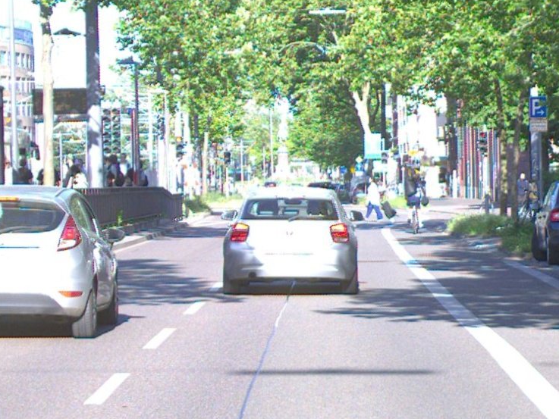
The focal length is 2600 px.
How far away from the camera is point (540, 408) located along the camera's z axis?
16741 mm

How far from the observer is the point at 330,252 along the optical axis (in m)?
33.1

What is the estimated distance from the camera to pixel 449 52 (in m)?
72.9

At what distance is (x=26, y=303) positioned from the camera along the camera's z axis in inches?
920

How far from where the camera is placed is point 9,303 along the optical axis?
23.3 metres

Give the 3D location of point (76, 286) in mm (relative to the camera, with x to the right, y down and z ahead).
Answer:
(-1837, 694, 23612)

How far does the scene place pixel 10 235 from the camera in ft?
77.0

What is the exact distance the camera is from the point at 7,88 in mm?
39901

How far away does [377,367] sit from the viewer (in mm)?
20002

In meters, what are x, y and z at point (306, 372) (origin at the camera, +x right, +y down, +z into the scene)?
(0.21, 1.22, 19.63)

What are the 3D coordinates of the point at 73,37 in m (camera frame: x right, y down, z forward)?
(-4.51, -3.75, 57.12)

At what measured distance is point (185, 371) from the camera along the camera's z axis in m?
19.7
